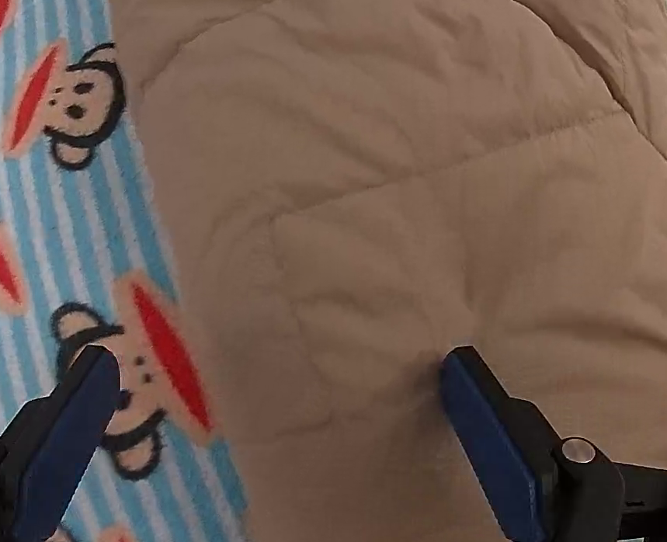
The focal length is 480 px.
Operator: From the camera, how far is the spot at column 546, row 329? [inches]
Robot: 5.0 in
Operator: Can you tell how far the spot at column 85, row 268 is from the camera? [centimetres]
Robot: 20.6 cm
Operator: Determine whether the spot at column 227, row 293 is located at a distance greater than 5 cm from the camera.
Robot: yes
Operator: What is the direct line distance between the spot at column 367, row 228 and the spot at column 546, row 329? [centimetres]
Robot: 6.0 cm
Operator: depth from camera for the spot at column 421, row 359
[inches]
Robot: 4.9 in
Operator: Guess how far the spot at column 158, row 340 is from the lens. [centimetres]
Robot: 20.6 cm
